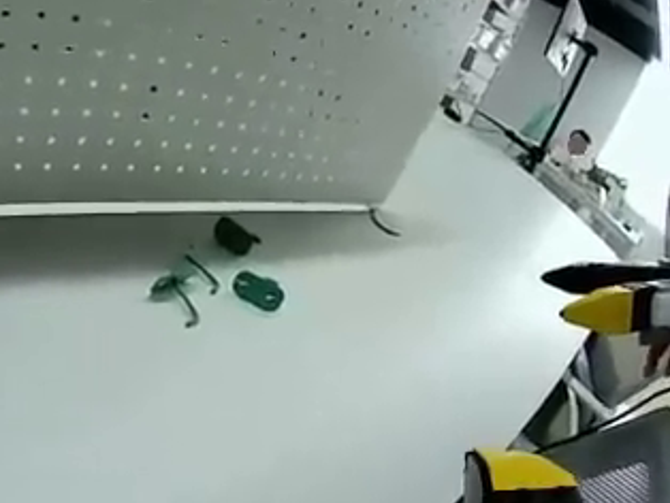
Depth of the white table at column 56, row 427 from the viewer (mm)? 210
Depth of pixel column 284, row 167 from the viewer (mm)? 493
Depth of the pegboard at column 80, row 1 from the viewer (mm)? 241
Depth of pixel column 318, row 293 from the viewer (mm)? 443
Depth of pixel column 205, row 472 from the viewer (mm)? 243
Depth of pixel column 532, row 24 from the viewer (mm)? 4482
